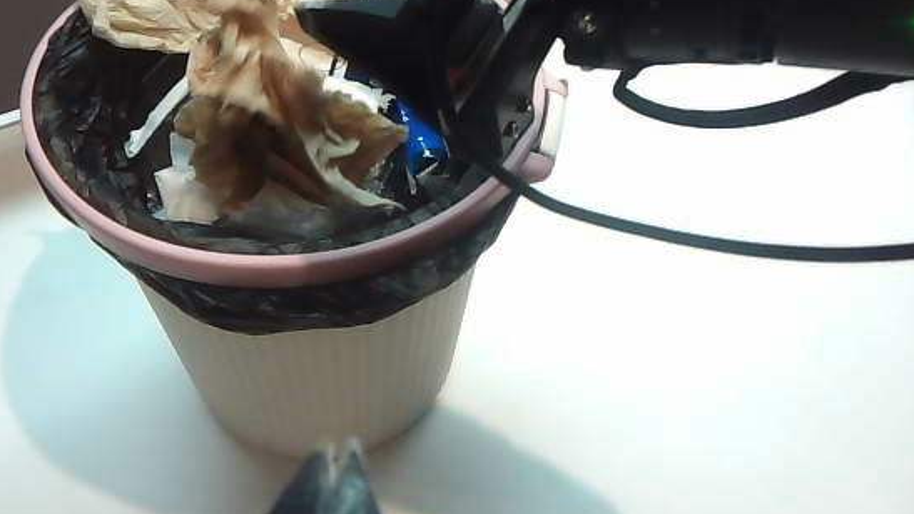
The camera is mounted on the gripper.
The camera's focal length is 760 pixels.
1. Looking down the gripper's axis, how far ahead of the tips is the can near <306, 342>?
Around 0.216 metres
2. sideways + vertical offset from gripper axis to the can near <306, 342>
Left: 0.043 metres, down: 0.168 metres
